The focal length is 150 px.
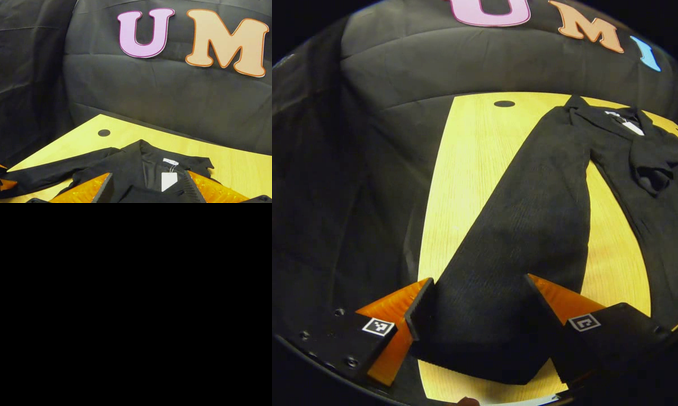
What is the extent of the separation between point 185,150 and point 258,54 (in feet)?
1.780

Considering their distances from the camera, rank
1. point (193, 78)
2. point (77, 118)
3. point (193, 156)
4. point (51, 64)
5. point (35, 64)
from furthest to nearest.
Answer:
point (77, 118)
point (51, 64)
point (35, 64)
point (193, 78)
point (193, 156)

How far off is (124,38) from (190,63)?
354mm

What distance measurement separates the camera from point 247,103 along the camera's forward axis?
0.490 metres

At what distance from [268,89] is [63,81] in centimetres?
117.1

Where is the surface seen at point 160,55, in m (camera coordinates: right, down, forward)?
(0.104, -0.241, 0.631)

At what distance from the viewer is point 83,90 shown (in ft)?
2.965

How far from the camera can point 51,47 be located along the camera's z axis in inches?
30.73

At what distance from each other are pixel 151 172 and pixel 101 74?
635mm

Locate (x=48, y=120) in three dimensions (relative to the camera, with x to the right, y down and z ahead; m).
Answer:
(-0.586, 0.118, 0.864)

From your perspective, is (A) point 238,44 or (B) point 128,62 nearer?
(A) point 238,44

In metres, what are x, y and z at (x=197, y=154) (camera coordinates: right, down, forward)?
(0.228, 0.213, 0.476)

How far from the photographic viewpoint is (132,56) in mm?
697

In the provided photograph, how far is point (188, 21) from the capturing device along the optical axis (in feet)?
1.691

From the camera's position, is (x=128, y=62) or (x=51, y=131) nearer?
(x=128, y=62)

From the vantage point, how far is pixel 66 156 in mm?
444

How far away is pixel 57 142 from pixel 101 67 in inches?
19.56

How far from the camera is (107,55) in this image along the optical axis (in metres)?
0.755

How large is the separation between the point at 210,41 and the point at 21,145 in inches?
44.54

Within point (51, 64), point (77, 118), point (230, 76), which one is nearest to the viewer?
point (230, 76)

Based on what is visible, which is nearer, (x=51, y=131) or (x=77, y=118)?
(x=51, y=131)

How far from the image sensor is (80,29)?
30.74 inches

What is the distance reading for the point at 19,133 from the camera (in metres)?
0.640
